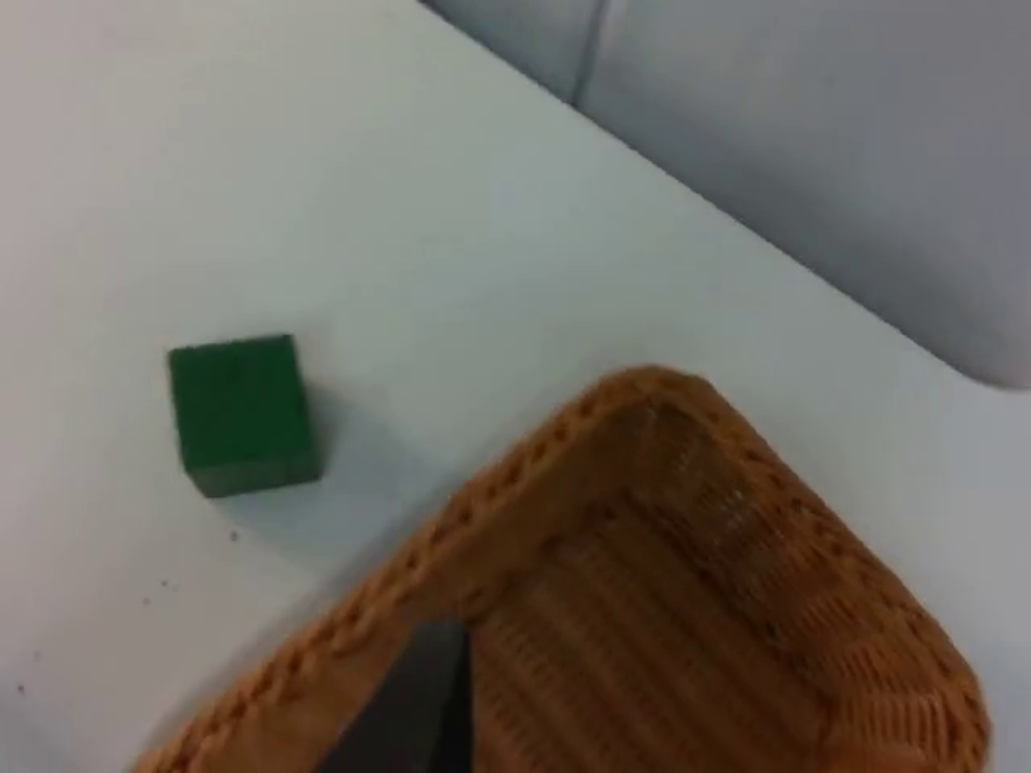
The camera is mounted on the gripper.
To fit around the green cube, the fingers should spread 49 mm.
The green cube lies at roughly 375 mm from the camera.
